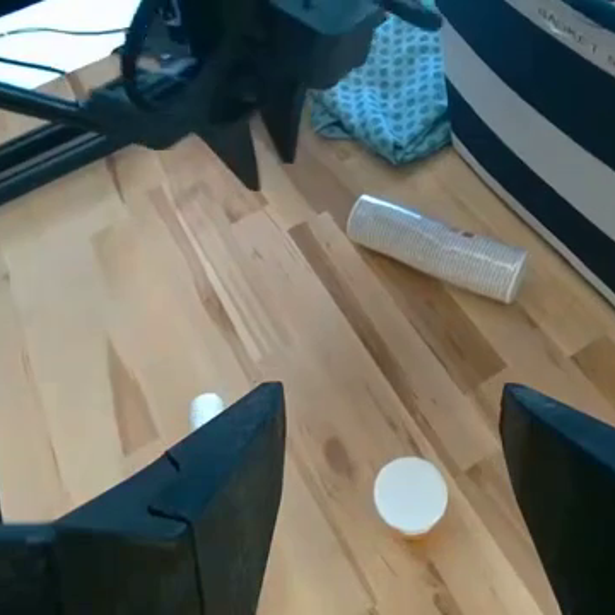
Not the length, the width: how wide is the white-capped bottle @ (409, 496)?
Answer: I'd put it at 4.6cm.
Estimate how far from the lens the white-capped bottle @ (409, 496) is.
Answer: Approximately 34.4cm.
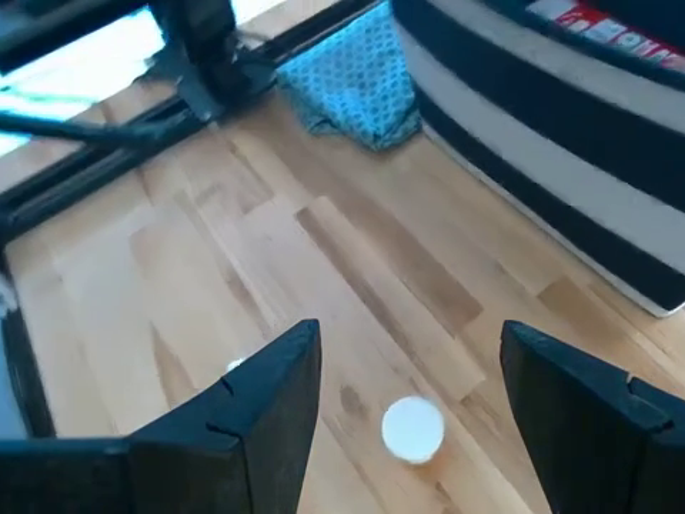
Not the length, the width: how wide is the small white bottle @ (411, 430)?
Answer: I'd put it at 4.6cm.
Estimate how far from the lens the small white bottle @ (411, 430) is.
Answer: Approximately 34.0cm.
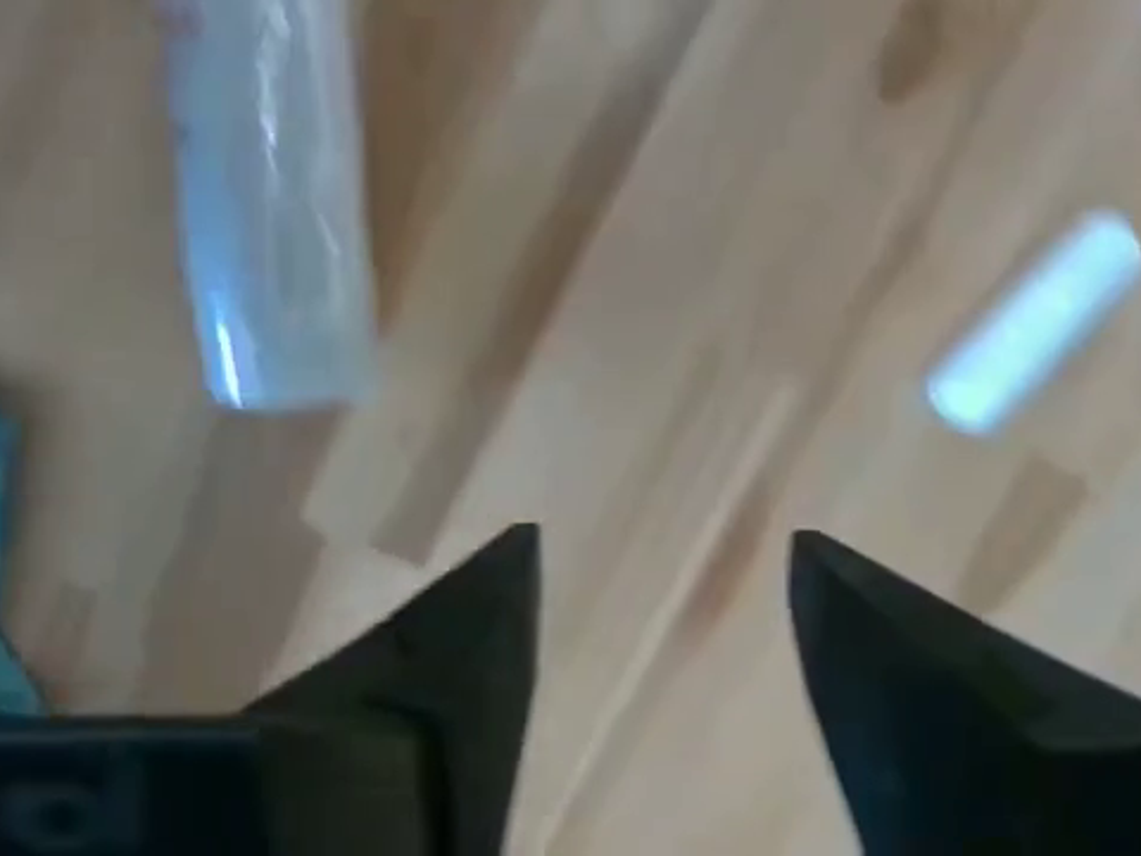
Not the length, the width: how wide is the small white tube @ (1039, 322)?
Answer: I'd put it at 3.2cm.
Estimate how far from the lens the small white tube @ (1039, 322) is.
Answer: Approximately 25.8cm.
